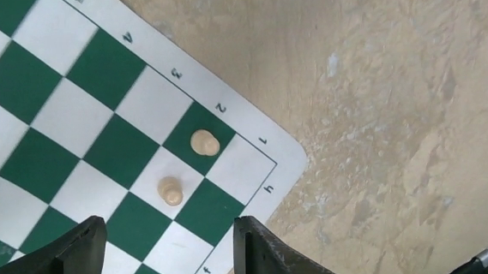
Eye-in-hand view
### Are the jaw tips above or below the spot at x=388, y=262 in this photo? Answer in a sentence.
The jaw tips appear above the spot at x=388, y=262 in the photo.

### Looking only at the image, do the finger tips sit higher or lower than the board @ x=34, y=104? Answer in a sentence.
The finger tips are lower in the image.

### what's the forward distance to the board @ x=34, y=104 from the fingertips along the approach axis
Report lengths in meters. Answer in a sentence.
The fingertips would come level with the board @ x=34, y=104 after a forward move of 0.096 meters.

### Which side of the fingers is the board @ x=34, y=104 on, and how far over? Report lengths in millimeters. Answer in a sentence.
The left/right displacement of the board @ x=34, y=104 relative to the tool tip is 89 millimeters left.

